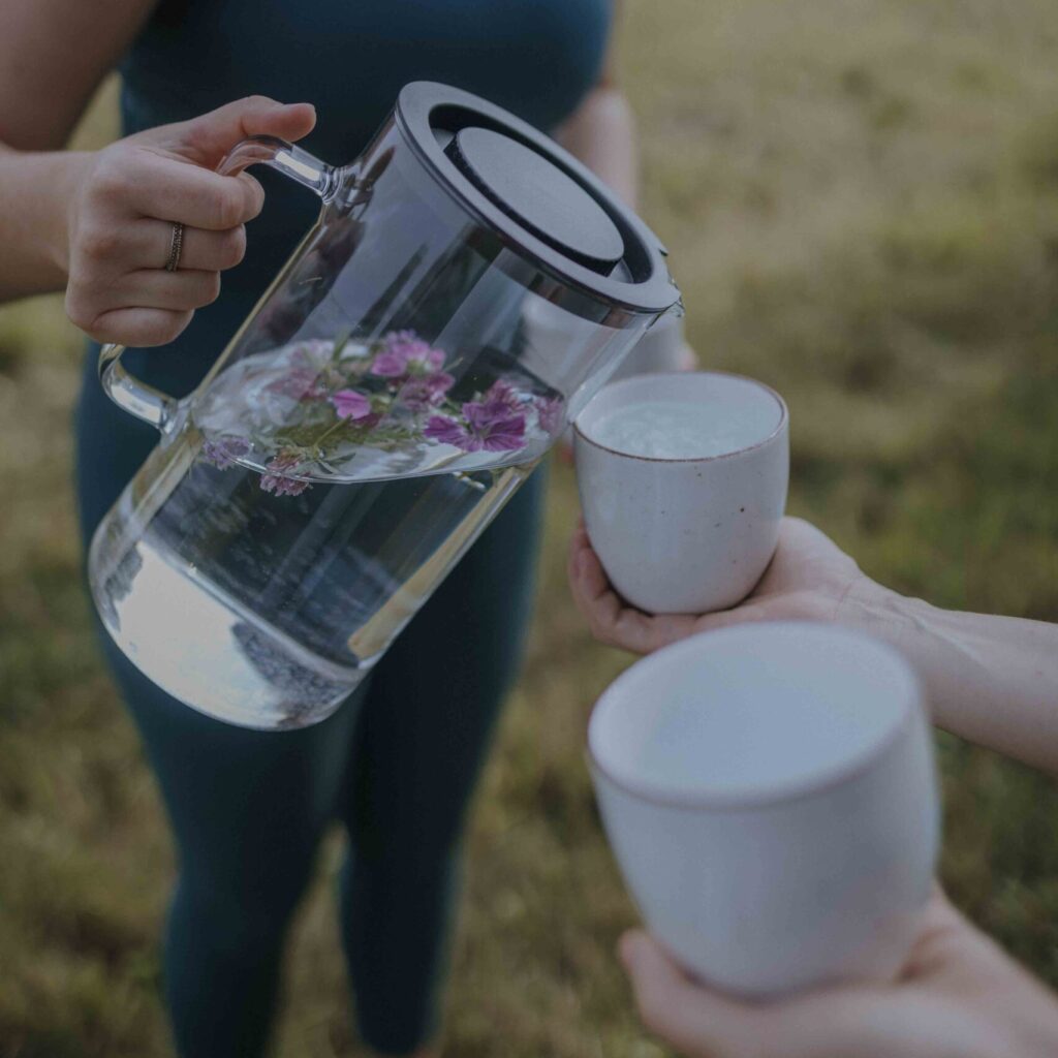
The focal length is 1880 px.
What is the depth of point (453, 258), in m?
0.599
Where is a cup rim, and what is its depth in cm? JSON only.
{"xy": [774, 789], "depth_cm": 45.6}
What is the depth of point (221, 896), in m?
0.826
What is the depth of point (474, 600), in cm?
81.2
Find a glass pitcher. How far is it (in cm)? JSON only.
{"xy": [369, 405], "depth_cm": 61.5}
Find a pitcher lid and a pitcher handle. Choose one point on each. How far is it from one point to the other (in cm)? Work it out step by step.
Pitcher lid: at (535, 195), depth ≈ 59.0 cm
Pitcher handle: at (229, 165), depth ≈ 60.3 cm
Gap across the image ≈ 9.9 cm
Depth gap = 60.3 − 59.0 = 1.3 cm
Distance = √(gap across the image² + depth gap²) = √(9.9² + 1.3²) = 10.0 cm
